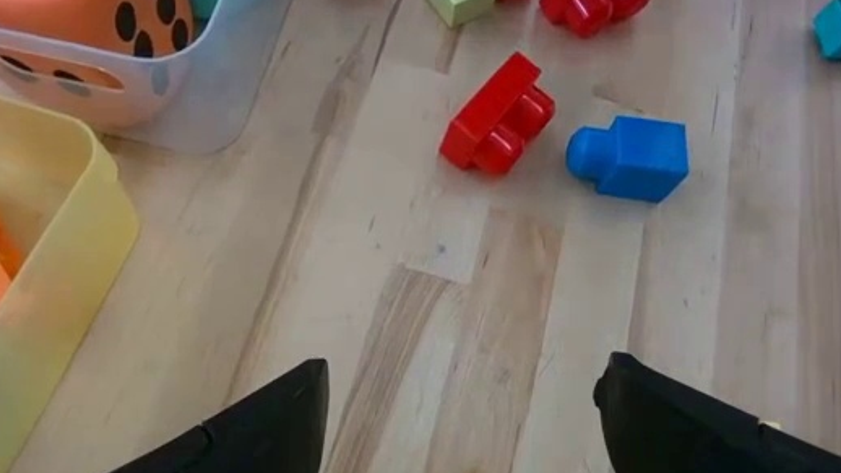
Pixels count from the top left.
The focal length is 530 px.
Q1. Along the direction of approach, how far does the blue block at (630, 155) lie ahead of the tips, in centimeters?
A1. 18.3 cm.

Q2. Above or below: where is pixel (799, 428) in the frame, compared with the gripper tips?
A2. Below.

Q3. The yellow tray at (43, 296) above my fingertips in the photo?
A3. Yes.

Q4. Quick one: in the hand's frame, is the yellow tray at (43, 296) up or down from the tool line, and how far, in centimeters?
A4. 2.2 cm down.

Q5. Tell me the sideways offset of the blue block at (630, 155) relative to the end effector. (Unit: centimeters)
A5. 10.2 cm right.

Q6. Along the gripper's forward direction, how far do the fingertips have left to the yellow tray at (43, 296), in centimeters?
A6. 10.4 cm.

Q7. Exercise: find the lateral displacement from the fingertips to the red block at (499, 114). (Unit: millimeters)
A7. 34 mm right.

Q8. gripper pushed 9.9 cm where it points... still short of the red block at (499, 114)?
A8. Yes.

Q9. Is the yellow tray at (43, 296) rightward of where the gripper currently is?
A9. No.

